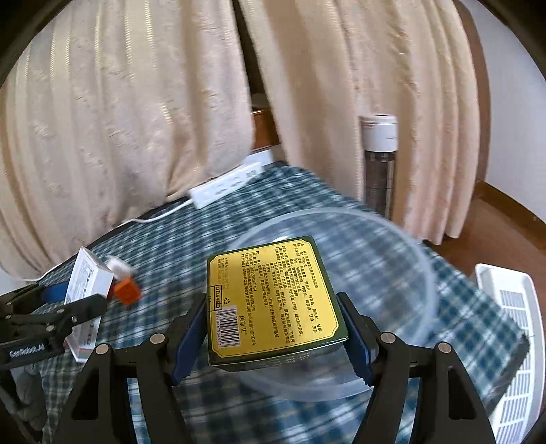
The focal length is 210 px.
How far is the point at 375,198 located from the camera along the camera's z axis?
2.011ft

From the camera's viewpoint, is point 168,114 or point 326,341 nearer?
point 326,341

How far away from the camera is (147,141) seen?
376mm

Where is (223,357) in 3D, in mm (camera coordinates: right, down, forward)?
(-23, 52, 82)

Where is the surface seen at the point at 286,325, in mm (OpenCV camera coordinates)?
(6, 39, 90)

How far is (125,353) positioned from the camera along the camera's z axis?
2.44 inches

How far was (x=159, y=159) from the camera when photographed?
41.6 centimetres

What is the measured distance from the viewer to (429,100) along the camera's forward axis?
54.2cm

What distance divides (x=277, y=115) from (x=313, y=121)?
0.315 feet

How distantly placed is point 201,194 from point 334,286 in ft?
1.151

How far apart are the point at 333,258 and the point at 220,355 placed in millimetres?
190

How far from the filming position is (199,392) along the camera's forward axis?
14.3 cm

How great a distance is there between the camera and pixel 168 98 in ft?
1.230

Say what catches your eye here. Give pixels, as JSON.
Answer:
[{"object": "white basket", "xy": [527, 316]}, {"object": "clear plastic bowl", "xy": [392, 260]}]

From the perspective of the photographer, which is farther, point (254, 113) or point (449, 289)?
point (254, 113)

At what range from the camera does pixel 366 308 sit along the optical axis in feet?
0.596

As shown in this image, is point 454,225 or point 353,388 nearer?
point 353,388

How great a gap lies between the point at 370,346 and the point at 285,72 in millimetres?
599
